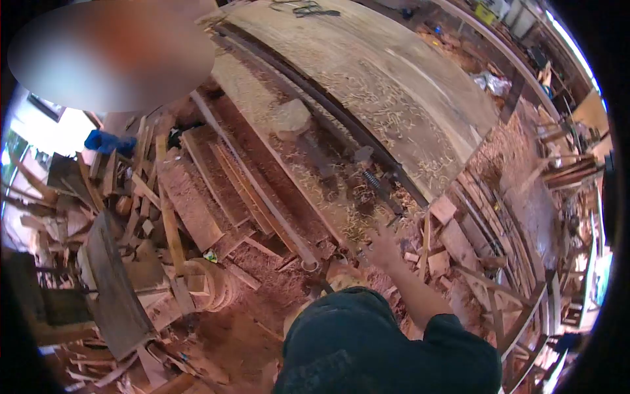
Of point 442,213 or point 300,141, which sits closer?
point 300,141

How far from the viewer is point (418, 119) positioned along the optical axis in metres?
0.641

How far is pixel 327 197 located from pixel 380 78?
0.546 m

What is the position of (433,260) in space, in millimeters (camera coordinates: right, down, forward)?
(952, 467, 1292)

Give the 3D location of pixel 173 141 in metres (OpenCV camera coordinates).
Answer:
(-1.199, -0.517, 1.419)

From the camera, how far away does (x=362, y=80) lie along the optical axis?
2.236ft

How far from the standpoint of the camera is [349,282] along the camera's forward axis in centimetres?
59.5

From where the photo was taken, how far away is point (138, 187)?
1.356 meters

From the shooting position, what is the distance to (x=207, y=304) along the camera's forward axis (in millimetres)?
1027

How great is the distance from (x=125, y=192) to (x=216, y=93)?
153.6cm

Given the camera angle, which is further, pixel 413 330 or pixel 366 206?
pixel 366 206

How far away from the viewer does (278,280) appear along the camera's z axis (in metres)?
1.292

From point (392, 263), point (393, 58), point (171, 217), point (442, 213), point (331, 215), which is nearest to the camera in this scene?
point (392, 263)

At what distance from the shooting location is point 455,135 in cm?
62.5

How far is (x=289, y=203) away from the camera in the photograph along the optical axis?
1.251 meters

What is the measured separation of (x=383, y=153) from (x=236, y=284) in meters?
1.214

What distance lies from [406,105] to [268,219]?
3.195 feet

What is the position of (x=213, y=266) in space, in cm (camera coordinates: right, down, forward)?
(-58.0, 39.6, 106.9)

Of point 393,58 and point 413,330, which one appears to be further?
point 393,58

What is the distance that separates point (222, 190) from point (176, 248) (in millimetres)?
512

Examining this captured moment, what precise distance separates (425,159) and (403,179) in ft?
0.409

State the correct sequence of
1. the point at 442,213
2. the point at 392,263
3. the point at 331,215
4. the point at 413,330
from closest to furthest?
the point at 413,330 → the point at 392,263 → the point at 331,215 → the point at 442,213

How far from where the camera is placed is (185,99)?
175.7 cm
